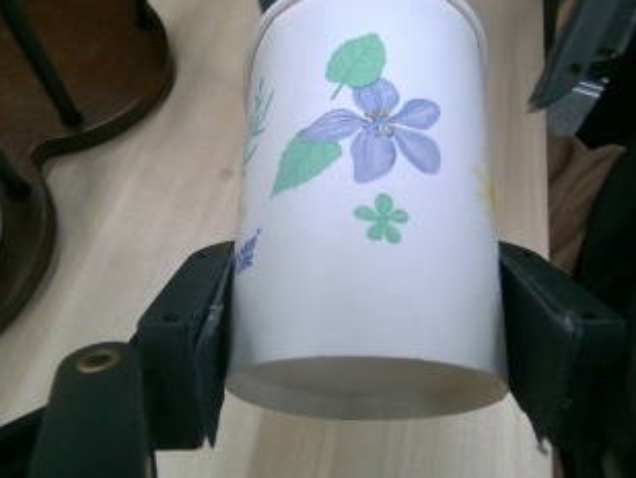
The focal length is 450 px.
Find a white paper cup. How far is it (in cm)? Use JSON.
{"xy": [369, 328], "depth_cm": 6.3}
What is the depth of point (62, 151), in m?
0.19
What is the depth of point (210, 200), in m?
0.19
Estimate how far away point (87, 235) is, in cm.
17.5
